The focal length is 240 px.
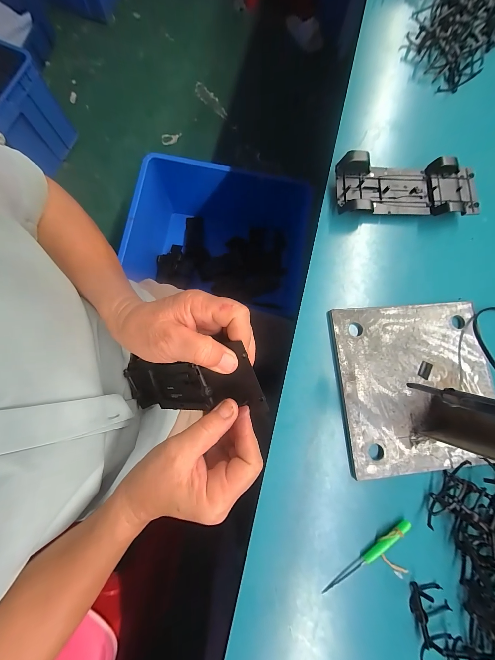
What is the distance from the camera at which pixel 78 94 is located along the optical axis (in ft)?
3.705

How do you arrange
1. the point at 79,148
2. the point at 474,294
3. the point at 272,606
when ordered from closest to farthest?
the point at 272,606 < the point at 474,294 < the point at 79,148

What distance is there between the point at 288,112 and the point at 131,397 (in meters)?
1.332

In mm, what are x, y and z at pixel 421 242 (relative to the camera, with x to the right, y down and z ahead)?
(242, -122, 337)

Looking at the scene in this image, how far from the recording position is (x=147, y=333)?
0.194m

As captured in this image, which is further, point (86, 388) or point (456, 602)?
point (456, 602)

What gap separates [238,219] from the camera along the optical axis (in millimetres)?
1027

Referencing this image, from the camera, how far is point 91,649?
418mm

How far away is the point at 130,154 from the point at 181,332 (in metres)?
1.316

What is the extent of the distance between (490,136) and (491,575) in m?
0.652

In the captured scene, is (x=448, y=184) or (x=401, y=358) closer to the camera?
(x=401, y=358)

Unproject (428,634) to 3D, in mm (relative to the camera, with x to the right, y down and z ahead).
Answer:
(182, 308, 244)

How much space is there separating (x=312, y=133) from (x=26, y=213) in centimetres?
124.2

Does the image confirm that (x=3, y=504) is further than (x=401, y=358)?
No

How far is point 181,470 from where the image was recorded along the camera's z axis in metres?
0.185

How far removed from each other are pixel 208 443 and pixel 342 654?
0.896 ft

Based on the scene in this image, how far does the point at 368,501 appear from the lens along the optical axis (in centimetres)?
26.7

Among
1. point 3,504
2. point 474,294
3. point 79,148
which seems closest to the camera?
point 3,504

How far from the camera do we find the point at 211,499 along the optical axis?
0.597 ft

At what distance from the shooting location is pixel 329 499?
0.880 feet

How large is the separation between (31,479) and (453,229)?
0.537m

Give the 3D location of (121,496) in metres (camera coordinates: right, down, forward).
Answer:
(-0.104, 0.138, 0.199)

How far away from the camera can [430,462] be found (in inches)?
10.92
